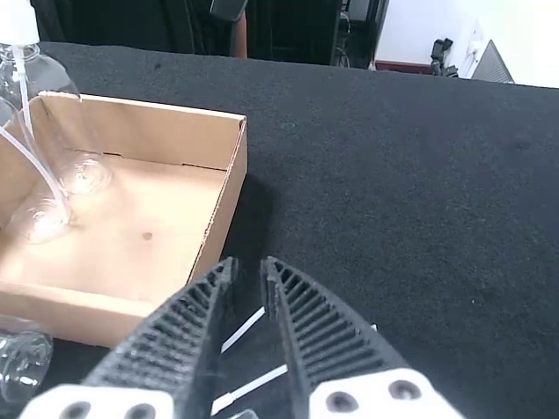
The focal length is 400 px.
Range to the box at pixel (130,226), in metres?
approximately 0.260 meters
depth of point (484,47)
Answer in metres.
approximately 1.208 meters
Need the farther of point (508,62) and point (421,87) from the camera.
point (508,62)
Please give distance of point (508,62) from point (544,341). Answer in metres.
approximately 1.042 meters
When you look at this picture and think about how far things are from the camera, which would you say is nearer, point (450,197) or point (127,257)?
point (127,257)
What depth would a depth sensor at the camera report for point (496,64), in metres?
approximately 1.104 meters
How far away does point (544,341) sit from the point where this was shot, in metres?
approximately 0.224 meters
